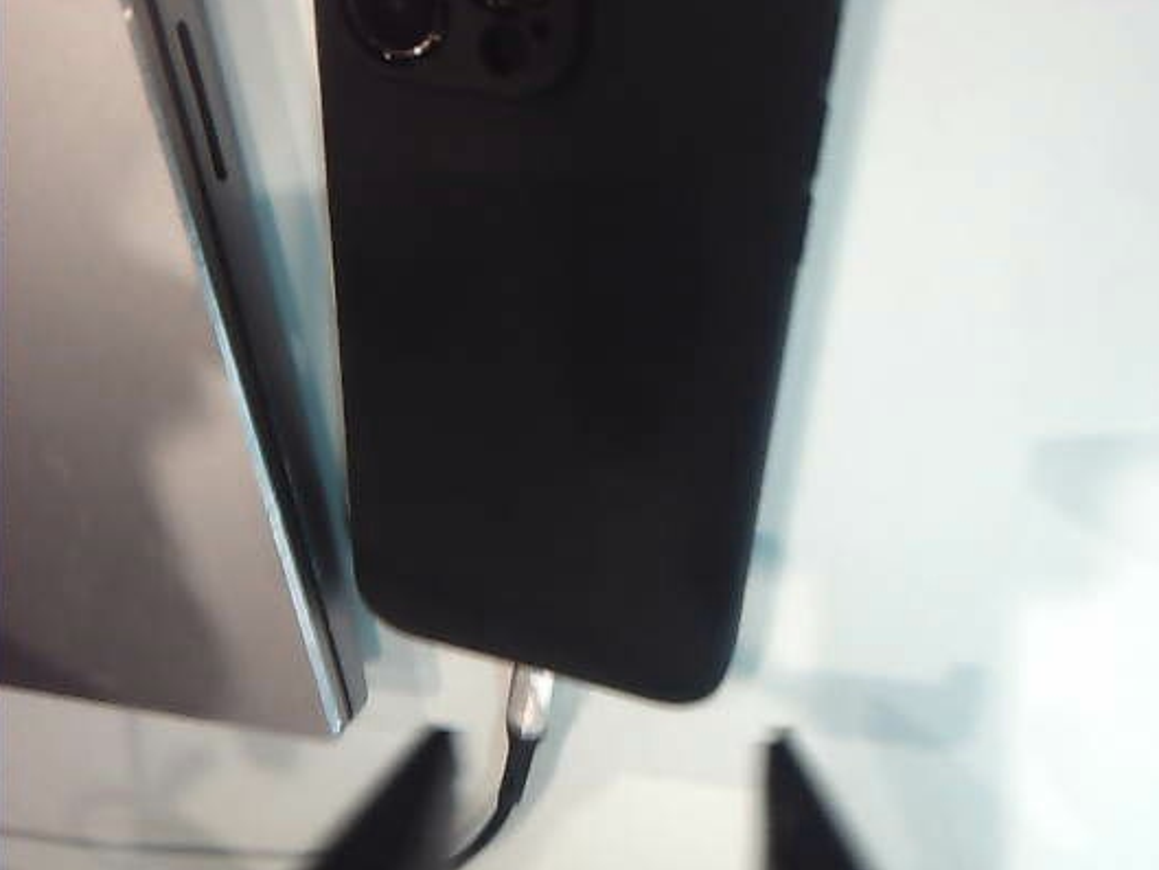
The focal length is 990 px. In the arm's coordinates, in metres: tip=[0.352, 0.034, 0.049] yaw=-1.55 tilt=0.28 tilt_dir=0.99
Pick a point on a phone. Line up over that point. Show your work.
Phone: at (575, 51)
Going straight down, the gripper lands at: (771, 428)
Error right in the image: about -0.031 m
Error up in the image: about 0.060 m
Image right, in the arm's axes = (cos(yaw), sin(yaw)) = (cos(-1.55), sin(-1.55)) = (0.021, -1.000)
Image up, in the arm's axes = (-sin(yaw), cos(yaw)) = (1.000, 0.021)
Move = error right * image right + error up * image up = -0.031 * (0.021, -1.000) + 0.060 * (1.000, 0.021) = (0.059, 0.032) m
Goal = tip + move = (0.352, 0.034) + (0.059, 0.032) = (0.411, 0.066) m
Distance to move = sqrt(0.059^2 + 0.032^2) = 0.067 m
Lined up to begin with (within 0.02 m)? 0.067 >= 0.02, so no
